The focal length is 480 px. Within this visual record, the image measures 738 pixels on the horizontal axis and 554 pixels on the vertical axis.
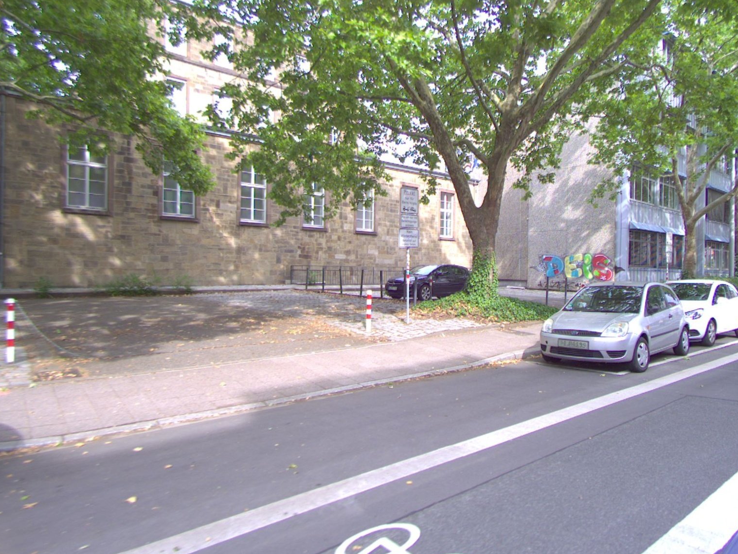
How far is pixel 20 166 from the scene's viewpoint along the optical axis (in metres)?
18.7

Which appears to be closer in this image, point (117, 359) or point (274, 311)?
point (117, 359)

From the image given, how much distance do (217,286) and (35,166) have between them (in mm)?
8072

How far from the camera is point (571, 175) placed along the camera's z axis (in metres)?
29.3

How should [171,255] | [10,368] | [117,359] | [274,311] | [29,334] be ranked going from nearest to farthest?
1. [10,368]
2. [117,359]
3. [29,334]
4. [274,311]
5. [171,255]

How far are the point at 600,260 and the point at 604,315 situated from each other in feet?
73.3

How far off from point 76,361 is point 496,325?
28.7 feet

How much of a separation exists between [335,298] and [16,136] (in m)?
13.4

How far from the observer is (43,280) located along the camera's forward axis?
19305mm

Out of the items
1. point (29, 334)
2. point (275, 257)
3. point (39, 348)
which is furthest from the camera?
point (275, 257)

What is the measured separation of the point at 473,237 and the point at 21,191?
17.1 m

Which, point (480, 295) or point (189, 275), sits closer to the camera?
point (480, 295)

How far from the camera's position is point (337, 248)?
2762cm

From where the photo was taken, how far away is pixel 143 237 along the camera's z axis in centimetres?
2143

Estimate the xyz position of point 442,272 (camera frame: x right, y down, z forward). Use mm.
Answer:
(2882, -154, 18569)

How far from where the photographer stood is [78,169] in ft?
65.9

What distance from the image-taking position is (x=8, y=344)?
831cm

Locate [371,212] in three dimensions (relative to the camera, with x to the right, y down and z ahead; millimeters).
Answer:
(219, -3795, 29553)

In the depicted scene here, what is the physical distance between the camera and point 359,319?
12.3 meters

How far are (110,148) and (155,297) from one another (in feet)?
18.1

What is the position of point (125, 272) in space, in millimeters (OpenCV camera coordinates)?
(-10383, -168, 21014)

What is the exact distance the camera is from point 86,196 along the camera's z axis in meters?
20.2

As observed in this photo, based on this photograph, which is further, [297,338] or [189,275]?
[189,275]
